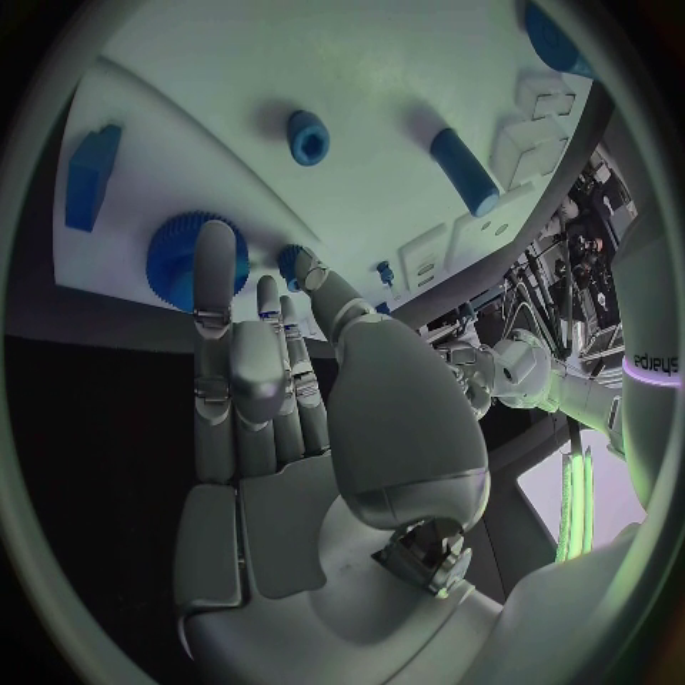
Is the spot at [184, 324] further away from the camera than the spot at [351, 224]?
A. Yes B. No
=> A
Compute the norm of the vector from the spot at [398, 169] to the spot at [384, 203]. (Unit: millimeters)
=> 22 mm
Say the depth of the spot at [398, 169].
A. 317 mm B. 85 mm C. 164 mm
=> B
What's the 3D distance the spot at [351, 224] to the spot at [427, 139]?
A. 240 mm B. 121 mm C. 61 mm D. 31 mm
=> C
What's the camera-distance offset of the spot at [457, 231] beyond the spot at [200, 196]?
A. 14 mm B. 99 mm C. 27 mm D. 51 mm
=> B
